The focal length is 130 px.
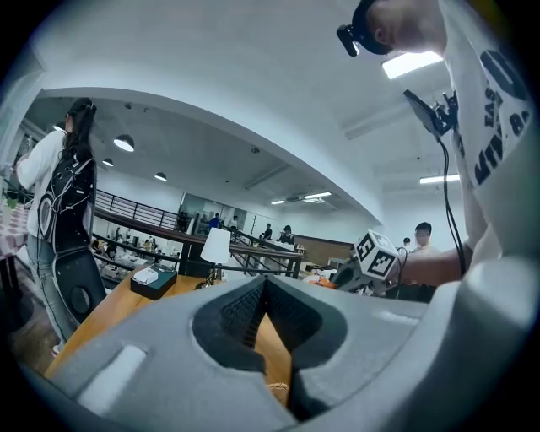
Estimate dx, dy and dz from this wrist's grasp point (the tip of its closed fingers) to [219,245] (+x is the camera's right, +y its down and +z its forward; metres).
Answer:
(-0.267, 0.118, 0.555)

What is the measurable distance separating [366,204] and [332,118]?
2.06 m

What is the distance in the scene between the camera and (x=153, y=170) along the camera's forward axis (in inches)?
164.41

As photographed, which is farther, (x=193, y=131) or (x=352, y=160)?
(x=193, y=131)

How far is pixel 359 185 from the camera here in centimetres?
241.9

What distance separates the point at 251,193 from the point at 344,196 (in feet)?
15.24

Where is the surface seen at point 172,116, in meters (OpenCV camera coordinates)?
(-2.452, -2.551, 2.350)

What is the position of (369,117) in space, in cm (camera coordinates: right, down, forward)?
(189.1, -178.7, 163.3)

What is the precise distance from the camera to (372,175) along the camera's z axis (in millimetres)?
2981

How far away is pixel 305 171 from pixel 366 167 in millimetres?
2374

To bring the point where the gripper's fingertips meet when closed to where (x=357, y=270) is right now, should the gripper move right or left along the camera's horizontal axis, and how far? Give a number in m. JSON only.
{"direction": "right", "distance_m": 0.206}

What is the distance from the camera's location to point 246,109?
120.9 cm

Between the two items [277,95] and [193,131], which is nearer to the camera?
[277,95]

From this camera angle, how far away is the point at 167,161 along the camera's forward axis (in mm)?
4380

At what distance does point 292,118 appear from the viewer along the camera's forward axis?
5.129 ft

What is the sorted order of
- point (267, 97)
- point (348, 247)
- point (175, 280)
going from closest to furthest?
point (175, 280)
point (267, 97)
point (348, 247)

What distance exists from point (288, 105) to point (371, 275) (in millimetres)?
2210

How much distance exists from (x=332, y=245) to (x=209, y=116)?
5.36 m

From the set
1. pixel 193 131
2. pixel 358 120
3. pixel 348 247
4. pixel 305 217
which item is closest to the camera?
pixel 358 120

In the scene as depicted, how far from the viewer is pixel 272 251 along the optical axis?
1402 millimetres

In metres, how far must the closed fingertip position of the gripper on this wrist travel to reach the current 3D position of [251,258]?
3.08

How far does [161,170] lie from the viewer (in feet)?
14.22

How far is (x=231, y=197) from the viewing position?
584.5 centimetres

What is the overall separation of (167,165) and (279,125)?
212.34 inches

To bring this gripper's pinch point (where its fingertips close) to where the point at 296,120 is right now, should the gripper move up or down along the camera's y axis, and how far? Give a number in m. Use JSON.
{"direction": "up", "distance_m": 1.438}

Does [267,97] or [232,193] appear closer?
[267,97]

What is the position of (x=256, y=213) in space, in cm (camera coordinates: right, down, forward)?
(-49.5, -4.5, 620.8)
